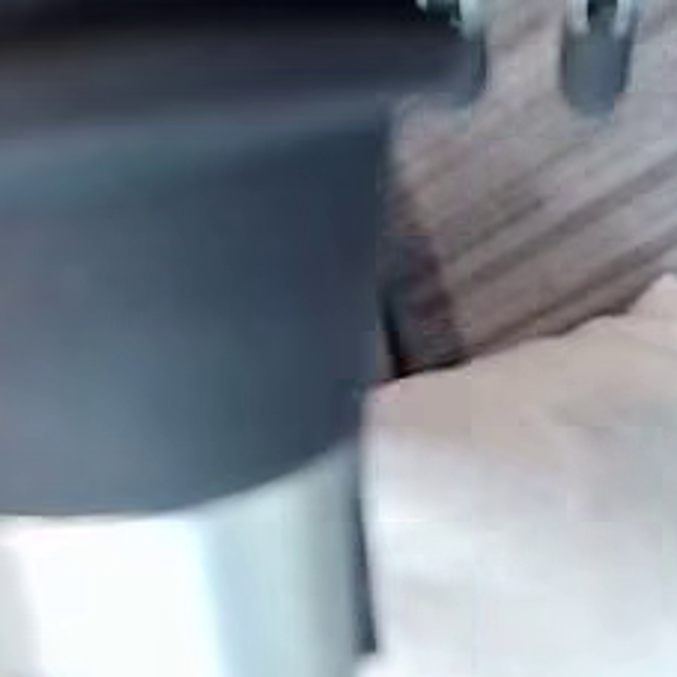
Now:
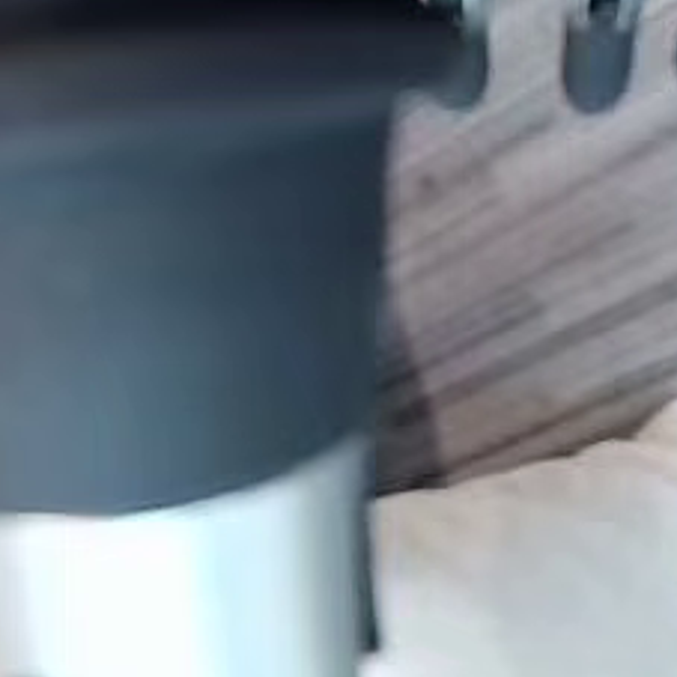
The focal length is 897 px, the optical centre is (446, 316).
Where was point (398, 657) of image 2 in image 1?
[420, 508]
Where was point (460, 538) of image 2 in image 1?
[467, 413]
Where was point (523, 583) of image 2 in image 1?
[520, 445]
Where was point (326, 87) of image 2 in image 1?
on the gripper
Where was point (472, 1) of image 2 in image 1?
on the gripper
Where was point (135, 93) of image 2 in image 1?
on the gripper
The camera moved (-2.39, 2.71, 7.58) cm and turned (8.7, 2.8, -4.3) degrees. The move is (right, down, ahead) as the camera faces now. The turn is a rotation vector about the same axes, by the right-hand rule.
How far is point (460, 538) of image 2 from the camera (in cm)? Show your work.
Same point in image 1: (467, 413)
Lens distortion: small
Without the rotation = (467, 413) rotated by (-8.7, -2.8, 4.3) degrees = (410, 554)
Disparity in x = 410 − 460 = -50 px
Pixels from centre = 410 − 446 = -36 px
Depth = (focal length × move right − pixels from centre × move ahead) / disparity = (897 × (-2.39) − (-36) × 7.58) / (-50) = (-2143.83 − (-272.88)) / (-50) = -1870.95 / (-50) = 37.4 cm
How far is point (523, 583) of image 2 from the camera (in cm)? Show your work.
Same point in image 1: (520, 445)
Lens distortion: small
Without the rotation = (520, 445) rotated by (-8.7, -2.8, 4.3) degrees = (462, 591)
Disparity in x = 462 − 523 = -61 px
Pixels from centre = 462 − 446 = 16 px
Depth = (focal length × move right − pixels from centre × move ahead) / disparity = (897 × (-2.39) − 16 × 7.58) / (-61) = (-2143.83 − 121.28) / (-61) = -2265.11 / (-61) = 37.1 cm
